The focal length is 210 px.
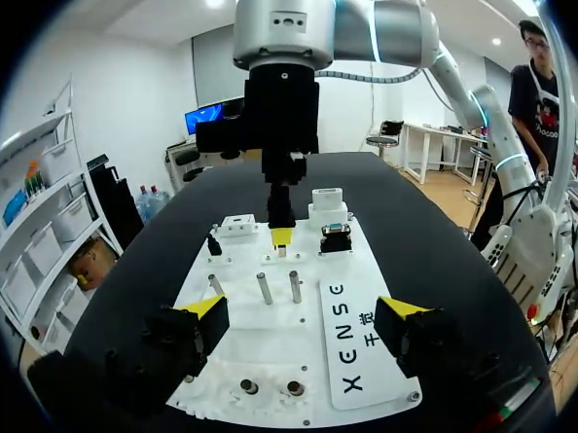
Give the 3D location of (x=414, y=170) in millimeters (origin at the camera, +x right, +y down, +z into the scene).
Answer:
(1846, -702, 2592)

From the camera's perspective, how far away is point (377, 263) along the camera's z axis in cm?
23.7

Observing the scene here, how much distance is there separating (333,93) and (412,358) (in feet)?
10.293

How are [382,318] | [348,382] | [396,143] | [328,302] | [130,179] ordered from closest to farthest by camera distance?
[382,318] → [348,382] → [328,302] → [130,179] → [396,143]

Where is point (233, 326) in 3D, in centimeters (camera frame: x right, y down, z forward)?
(-5.7, 10.8, 17.7)

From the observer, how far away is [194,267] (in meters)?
0.269

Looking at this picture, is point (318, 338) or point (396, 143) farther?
point (396, 143)

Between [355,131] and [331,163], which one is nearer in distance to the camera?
[331,163]

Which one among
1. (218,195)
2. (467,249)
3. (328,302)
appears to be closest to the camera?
(328,302)

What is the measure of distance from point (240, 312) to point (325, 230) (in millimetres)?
135

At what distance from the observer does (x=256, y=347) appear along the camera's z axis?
15.7cm

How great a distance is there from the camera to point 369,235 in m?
0.289

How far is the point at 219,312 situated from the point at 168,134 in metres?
2.895

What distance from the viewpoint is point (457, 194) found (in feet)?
6.536

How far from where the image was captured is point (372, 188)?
1.458 ft

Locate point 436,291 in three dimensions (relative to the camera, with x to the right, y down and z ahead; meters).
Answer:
(0.168, 0.085, 0.178)

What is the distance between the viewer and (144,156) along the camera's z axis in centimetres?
185.4

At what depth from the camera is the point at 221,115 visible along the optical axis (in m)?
2.587

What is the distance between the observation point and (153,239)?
0.360 meters

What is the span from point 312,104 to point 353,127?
9.886ft

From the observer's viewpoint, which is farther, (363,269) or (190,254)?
(190,254)

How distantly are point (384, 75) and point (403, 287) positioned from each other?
320.5 cm

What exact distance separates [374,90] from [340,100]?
22.38 inches
